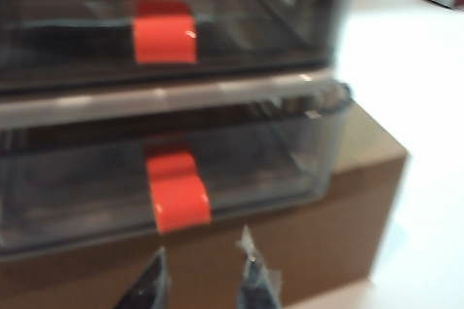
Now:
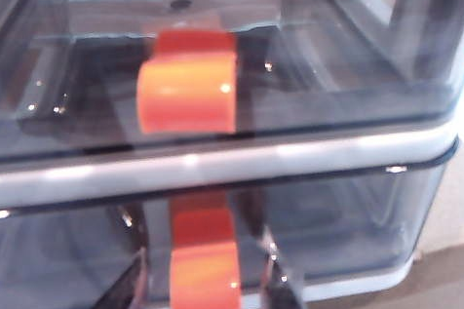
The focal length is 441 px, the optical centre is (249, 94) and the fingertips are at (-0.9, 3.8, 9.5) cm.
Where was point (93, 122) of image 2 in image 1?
[84, 66]
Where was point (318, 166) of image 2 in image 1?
[250, 97]
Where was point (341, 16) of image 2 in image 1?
[258, 0]
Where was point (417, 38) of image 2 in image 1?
[310, 15]
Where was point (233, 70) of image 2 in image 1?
[193, 24]
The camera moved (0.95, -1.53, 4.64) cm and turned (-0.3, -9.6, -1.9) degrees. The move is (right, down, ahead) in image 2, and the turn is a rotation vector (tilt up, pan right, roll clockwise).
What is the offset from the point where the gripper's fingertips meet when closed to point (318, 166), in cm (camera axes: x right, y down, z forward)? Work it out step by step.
Same point in image 1: (250, 97)
Lens distortion: small
Corrected for the turn = (250, 97) rotated by (0.3, 9.6, 1.9) degrees = (325, 96)
Shift in y = 96 − 166 = -70 px
Pixels from centre = 96 − 94 = 2 px
Depth = (focal length × move down − pixels from centre × move ahead) ÷ shift = (441 × (-1.53) − 2 × 4.64) ÷ (-70) = (-674.73 − 9.28) ÷ (-70) = -684.01 ÷ (-70) = 9.8 cm
Right of the camera = (x − centre x) × depth ÷ focal length = (318 − 249) × 9.8 ÷ 441 = 1.5 cm
Down from the camera = (y − centre y) × depth ÷ focal length = (166 − 94) × 9.8 ÷ 441 = 1.6 cm
Offset = (right, down, depth) − fingertips = (1.5, 1.6, 9.8) − (-0.9, 3.8, 9.5) = (2.4, -2.2, 0.3) cm
Between the fingers? no
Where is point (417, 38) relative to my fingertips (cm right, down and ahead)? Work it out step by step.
Same point in image 1: (310, 15)
Lens distortion: small
Corrected for the turn = (310, 15) rotated by (0.3, 9.6, 1.9) degrees = (391, 13)
Shift in x = 391 − 417 = -26 px
Pixels from centre = 391 − 249 = 142 px
Depth = (focal length × move right − pixels from centre × move ahead) ÷ shift = (441 × 0.95 − 142 × 4.64) ÷ (-26) = (418.95 − 658.88) ÷ (-26) = -239.93 ÷ (-26) = 9.2 cm
Right of the camera = (x − centre x) × depth ÷ focal length = (417 − 249) × 9.2 ÷ 441 = 3.5 cm
Down from the camera = (y − centre y) × depth ÷ focal length = (38 − 94) × 9.2 ÷ 441 = -1.2 cm
Offset = (right, down, depth) − fingertips = (3.5, -1.2, 9.2) − (-0.9, 3.8, 9.5) = (4.4, -5.0, -0.3) cm
Between the fingers? no
